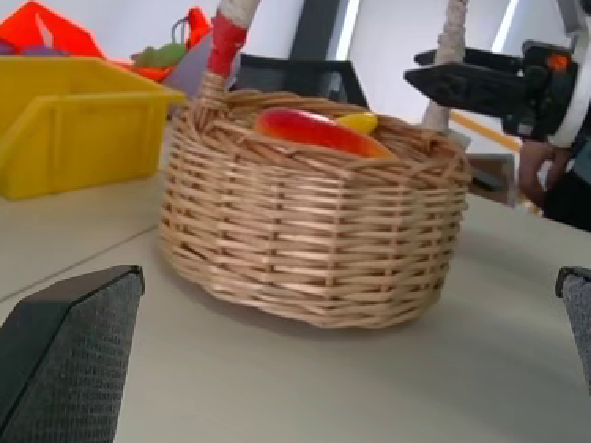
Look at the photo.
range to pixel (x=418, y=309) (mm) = 382
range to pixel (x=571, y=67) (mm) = 397
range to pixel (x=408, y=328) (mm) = 393
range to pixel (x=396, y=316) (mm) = 370
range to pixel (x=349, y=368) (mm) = 337
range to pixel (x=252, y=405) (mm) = 290
